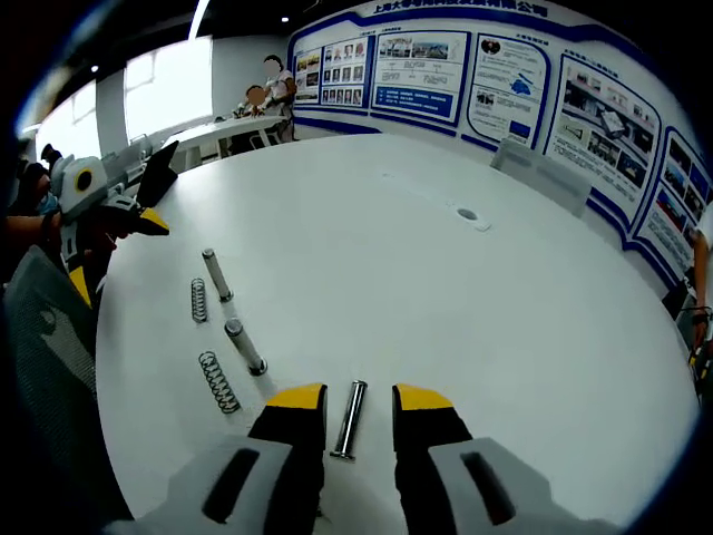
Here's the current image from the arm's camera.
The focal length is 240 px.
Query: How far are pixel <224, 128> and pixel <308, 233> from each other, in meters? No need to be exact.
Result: 2.00 metres
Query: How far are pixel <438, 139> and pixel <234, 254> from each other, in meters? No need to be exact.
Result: 2.34 metres
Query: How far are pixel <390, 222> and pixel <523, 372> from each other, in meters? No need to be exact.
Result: 0.26 metres
